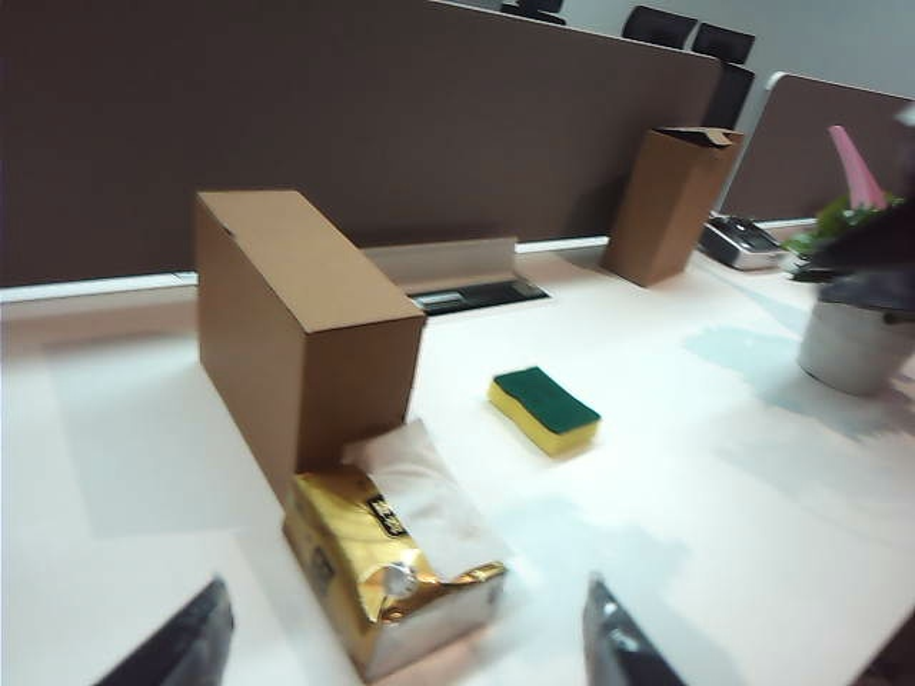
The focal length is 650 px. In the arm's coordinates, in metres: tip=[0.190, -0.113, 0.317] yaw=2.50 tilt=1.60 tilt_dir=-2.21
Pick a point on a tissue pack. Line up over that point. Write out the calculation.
Tissue pack: at (386, 572)
Where the gripper would land: below the image
Error right in the image ~ -0.007 m
Error up in the image ~ 0.225 m
Image right, in the arm's axes = (cos(yaw), sin(yaw)) = (cos(2.50), sin(2.50)) = (-0.801, 0.598)
Image up, in the arm's axes = (-sin(yaw), cos(yaw)) = (-0.598, -0.801)
Move = error right * image right + error up * image up = -0.007 * (-0.801, 0.598) + 0.225 * (-0.598, -0.801) = (-0.129, -0.184) m
Target = tip + move = (0.190, -0.113) + (-0.129, -0.184) = (0.061, -0.297) m
Length of the move = sqrt((-0.129)**2 + (-0.184)**2) = 0.225 m
Lined up before the move (within 0.02 m)? 0.225 >= 0.02, so no
